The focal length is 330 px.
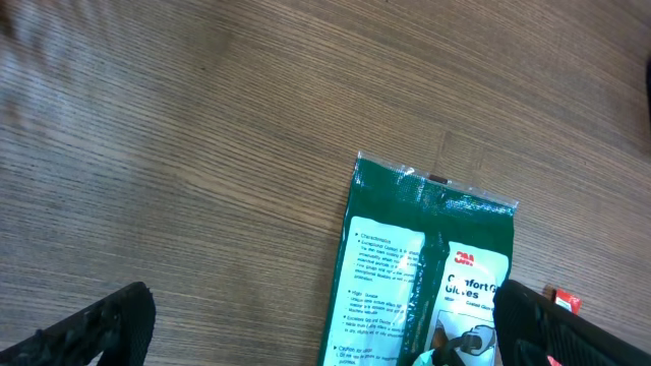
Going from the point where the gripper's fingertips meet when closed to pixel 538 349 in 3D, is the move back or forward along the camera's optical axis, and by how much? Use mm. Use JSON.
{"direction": "back", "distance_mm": 20}

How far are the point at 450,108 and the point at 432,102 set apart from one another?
0.051 feet

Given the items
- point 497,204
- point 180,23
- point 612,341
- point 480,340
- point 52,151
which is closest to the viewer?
point 612,341

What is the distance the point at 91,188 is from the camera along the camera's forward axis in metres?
0.18

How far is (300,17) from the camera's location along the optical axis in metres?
0.22

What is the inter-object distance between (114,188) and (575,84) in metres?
0.37

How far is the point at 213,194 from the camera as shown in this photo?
0.20 metres

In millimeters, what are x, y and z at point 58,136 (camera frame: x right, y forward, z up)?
(-144, 175, 26)

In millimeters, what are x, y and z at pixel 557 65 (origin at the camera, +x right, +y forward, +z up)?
(203, 285, 104)

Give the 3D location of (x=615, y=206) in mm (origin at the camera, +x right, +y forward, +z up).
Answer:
(262, 295, -20)

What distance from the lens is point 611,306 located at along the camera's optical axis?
0.28 meters

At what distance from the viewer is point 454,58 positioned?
0.25 m

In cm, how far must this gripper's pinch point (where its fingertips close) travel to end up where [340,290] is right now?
11.1

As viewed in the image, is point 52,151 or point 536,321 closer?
point 536,321

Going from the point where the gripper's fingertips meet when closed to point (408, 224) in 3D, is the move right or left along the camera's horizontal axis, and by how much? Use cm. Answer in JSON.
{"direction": "right", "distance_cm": 5.6}

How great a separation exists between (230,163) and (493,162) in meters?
0.20

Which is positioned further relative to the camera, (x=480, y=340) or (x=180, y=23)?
(x=480, y=340)

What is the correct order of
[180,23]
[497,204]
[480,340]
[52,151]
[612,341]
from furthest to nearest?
[497,204] > [480,340] > [180,23] > [52,151] > [612,341]

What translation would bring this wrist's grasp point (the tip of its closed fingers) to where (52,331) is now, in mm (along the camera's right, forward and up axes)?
(-53, -31, 4)

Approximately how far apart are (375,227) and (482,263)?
8.5cm

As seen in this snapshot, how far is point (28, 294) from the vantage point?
6.58 inches

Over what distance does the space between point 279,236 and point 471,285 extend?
137mm

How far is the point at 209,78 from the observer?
20.0 cm

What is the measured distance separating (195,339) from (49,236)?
0.10 m

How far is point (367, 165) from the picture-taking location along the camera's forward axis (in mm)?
225

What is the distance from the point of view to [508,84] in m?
0.27

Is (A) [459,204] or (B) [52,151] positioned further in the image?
(A) [459,204]
